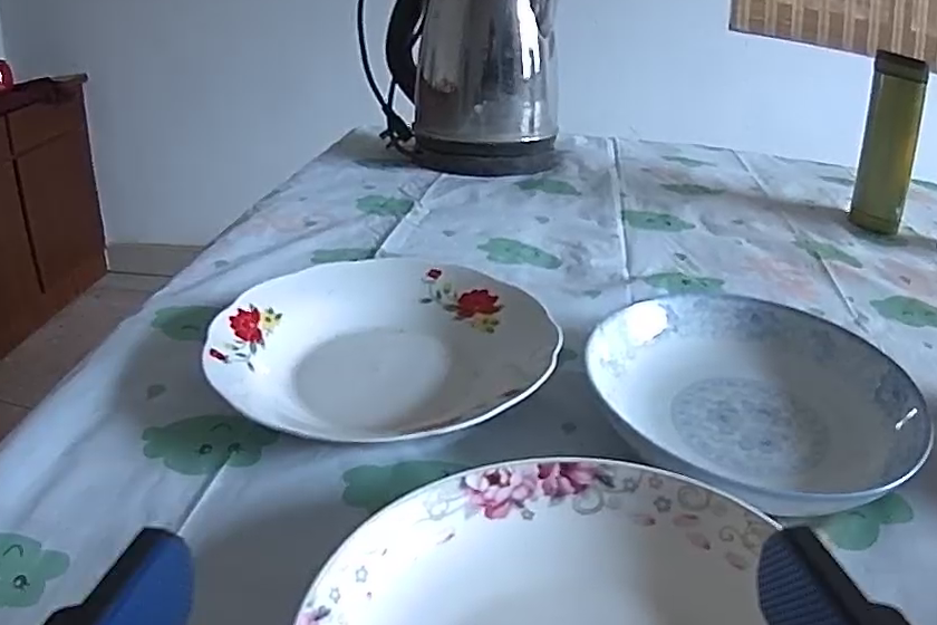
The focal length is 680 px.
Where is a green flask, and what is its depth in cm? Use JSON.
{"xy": [889, 145], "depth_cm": 57.0}
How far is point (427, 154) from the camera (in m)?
0.71
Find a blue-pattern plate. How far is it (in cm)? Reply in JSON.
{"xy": [761, 402], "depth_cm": 33.3}
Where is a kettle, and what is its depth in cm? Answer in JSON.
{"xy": [488, 61], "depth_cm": 66.3}
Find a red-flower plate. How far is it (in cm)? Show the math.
Location: (382, 352)
Edge pixels: (202, 370), (561, 330)
Apparent size = √((561 − 202)² + (370 − 330)²) = 361 px
Physical size ≈ 17.8 cm
Distance from the camera = focal length × physical size / apparent size = 680 × 17.8 / 361 = 33.5 cm
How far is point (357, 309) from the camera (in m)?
0.40
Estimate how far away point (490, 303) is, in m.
0.38
